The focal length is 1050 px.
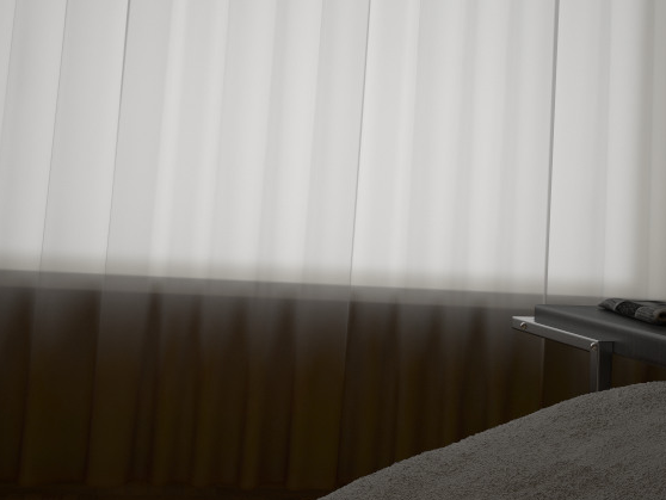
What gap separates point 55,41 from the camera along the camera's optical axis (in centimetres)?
229

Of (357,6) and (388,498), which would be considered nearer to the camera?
(388,498)

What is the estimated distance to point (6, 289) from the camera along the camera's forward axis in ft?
7.50

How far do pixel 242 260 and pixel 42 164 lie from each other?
0.49 metres

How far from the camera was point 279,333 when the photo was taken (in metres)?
2.41

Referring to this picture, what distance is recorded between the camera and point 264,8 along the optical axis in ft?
7.71

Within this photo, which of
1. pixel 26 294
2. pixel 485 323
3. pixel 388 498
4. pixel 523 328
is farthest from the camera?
pixel 485 323

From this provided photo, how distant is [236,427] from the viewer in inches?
94.4

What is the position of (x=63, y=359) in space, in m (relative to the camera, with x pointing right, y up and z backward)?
(-0.58, -0.23, -2.33)

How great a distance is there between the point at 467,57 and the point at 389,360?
28.2 inches

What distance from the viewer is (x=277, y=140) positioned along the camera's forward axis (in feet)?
7.66

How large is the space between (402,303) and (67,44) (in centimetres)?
94

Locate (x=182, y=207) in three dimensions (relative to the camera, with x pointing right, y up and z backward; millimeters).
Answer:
(-332, 95, -2330)

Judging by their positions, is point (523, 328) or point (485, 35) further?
point (485, 35)

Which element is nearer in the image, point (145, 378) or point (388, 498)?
point (388, 498)

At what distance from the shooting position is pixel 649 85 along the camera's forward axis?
2459mm

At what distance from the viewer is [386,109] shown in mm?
2393

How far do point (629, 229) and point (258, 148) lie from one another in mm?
899

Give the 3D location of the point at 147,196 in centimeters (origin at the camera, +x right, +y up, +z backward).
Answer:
(-40, 12, -231)

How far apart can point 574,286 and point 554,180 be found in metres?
0.25

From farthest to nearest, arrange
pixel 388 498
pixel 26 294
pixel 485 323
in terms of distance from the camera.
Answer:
1. pixel 485 323
2. pixel 26 294
3. pixel 388 498

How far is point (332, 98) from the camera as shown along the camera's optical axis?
2.36m

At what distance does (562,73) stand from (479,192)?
0.35 metres
